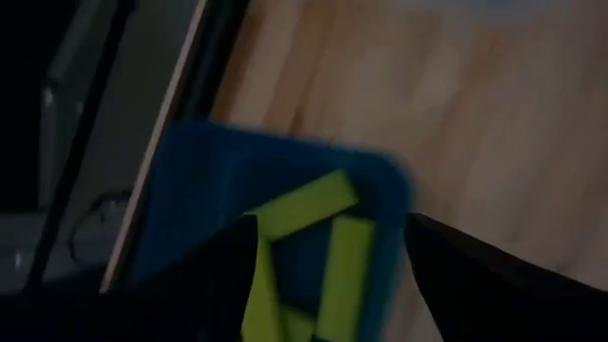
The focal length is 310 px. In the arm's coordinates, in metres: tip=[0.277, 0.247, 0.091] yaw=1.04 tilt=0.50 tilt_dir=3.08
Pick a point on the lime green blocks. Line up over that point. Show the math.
Lime green blocks: pixel (306, 203)
Where the gripper would land: (350, 219)
Offset right in the picture ≈ -0.027 m
Offset up in the picture ≈ 0.008 m
Picture right, in the arm's axes = (cos(yaw), sin(yaw)) = (cos(1.04), sin(1.04)) = (0.506, 0.862)
Picture up, in the arm's axes = (-sin(yaw), cos(yaw)) = (-0.862, 0.506)
Move = offset right · picture right + offset up · picture up = -0.027 · (0.506, 0.862) + 0.008 · (-0.862, 0.506) = (-0.021, -0.019) m
Goal = tip + move = (0.277, 0.247) + (-0.021, -0.019) = (0.256, 0.228) m
Length of the move = √((-0.021)² + (-0.019)²) = 0.028 m
Already lined up (within 0.02 m)? 0.028 ≥ 0.02, so no
